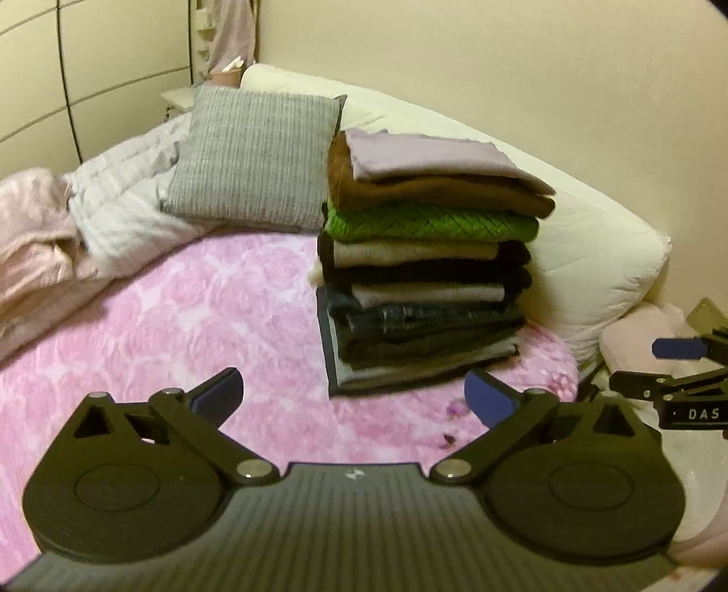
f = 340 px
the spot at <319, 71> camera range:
100.1 centimetres.
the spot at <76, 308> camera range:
55.1 centimetres.
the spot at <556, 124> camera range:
59.6 centimetres.
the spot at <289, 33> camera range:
99.2 centimetres.
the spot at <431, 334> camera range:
49.9 centimetres.
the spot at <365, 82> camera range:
89.9 centimetres.
